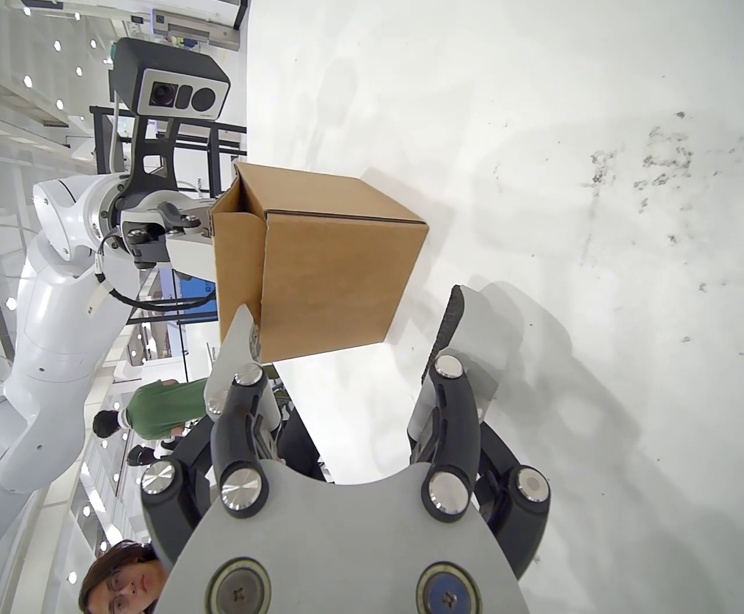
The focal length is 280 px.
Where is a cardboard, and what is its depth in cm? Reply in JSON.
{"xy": [318, 254], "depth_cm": 12.5}
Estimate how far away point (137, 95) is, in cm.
15.7
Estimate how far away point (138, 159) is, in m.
0.208
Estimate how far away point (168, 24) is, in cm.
290.8
